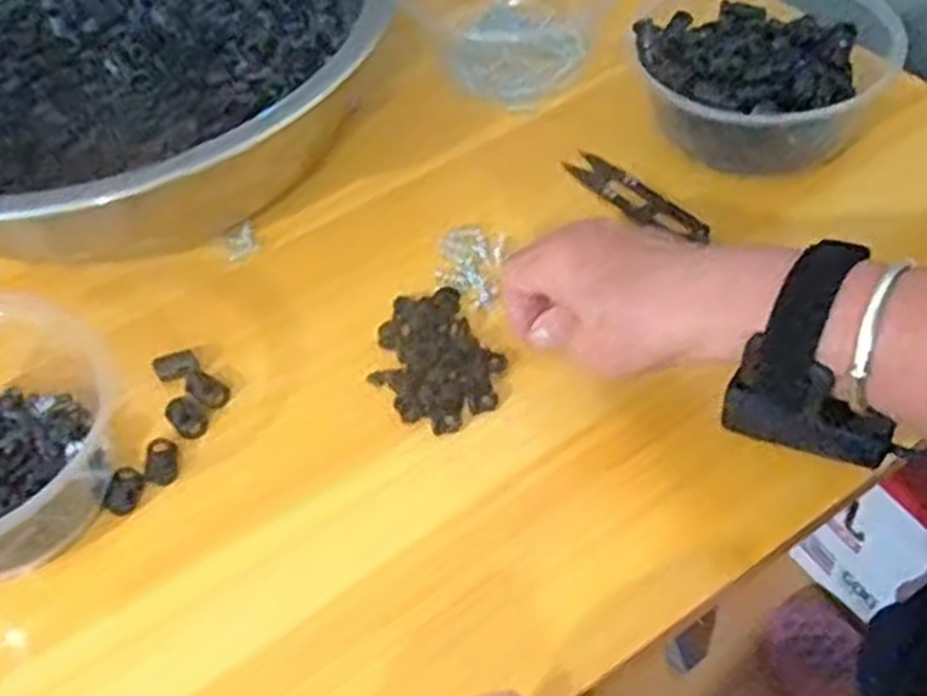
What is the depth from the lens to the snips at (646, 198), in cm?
52.3
